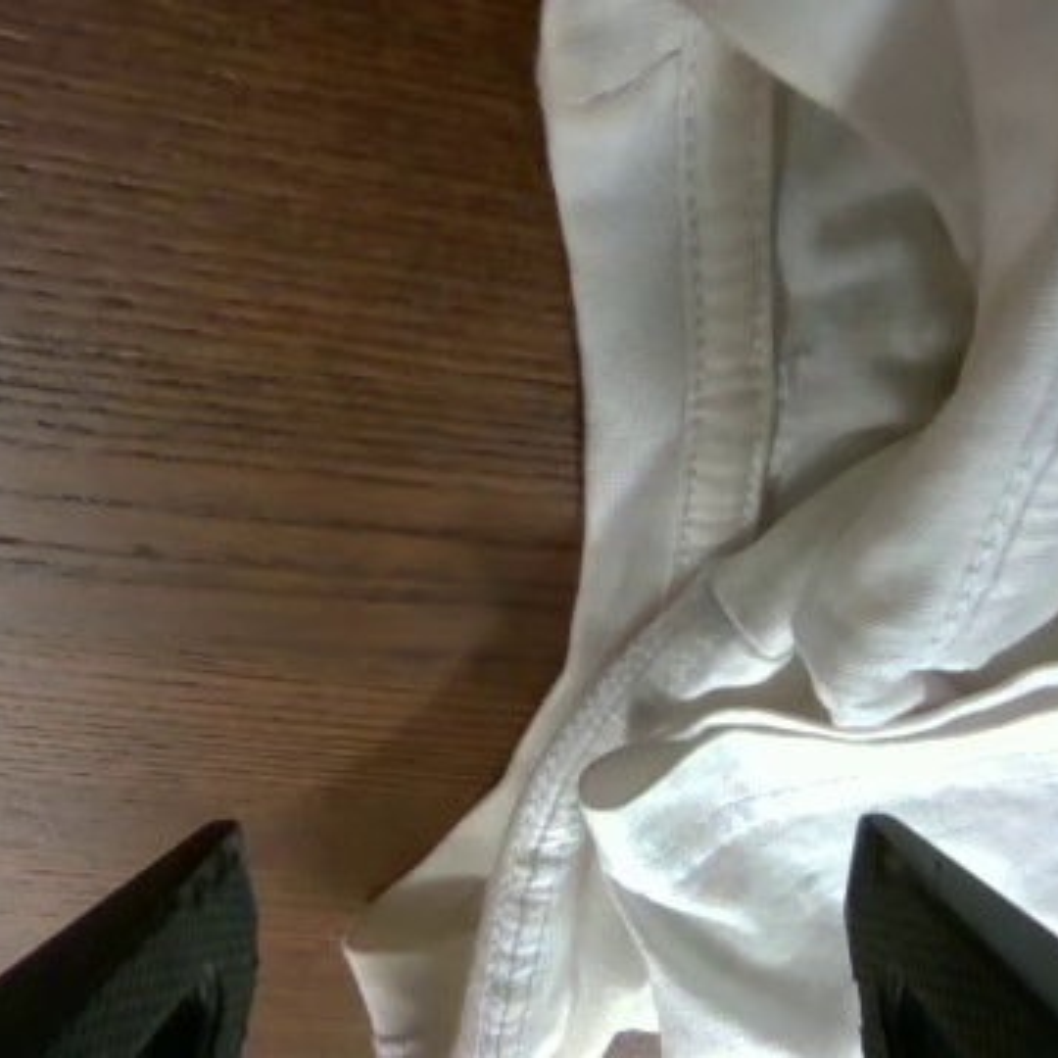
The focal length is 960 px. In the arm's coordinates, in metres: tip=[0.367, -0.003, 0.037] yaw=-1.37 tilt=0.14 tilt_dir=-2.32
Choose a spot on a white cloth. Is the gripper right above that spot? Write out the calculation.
White cloth: pixel (1035, 263)
Where the gripper would land: (530, 593)
Error right in the picture: about 0.041 m
Error up in the picture: about 0.057 m
Picture right, in the arm's axes = (cos(yaw), sin(yaw)) = (cos(-1.37), sin(-1.37)) = (0.199, -0.980)
Picture up, in the arm's axes = (-sin(yaw), cos(yaw)) = (0.980, 0.199)
Move = error right * picture right + error up * picture up = 0.041 * (0.199, -0.980) + 0.057 * (0.980, 0.199) = (0.064, -0.029) m
New position = tip + move = (0.367, -0.003) + (0.064, -0.029) = (0.431, -0.032) m
Length of the move = sqrt(0.064^2 + (-0.029)^2) = 0.070 m
Lined up (within 0.02 m)? 0.070 >= 0.02, so no
